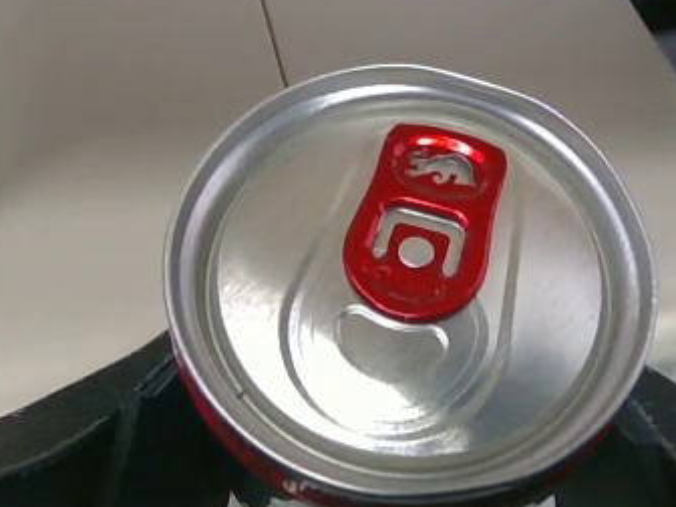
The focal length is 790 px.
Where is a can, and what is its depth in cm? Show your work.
Location: (411, 280)
Opposite edges: (221, 138), (558, 475)
Apparent size = sqrt((558 - 221)^2 + (475 - 138)^2) = 477 px
Physical size ≈ 5.2 cm
Depth = focal length * physical size / apparent size = 790 * 5.2 / 477 = 8.6 cm
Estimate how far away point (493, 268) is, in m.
0.085
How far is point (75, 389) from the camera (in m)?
0.097
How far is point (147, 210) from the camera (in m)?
0.300
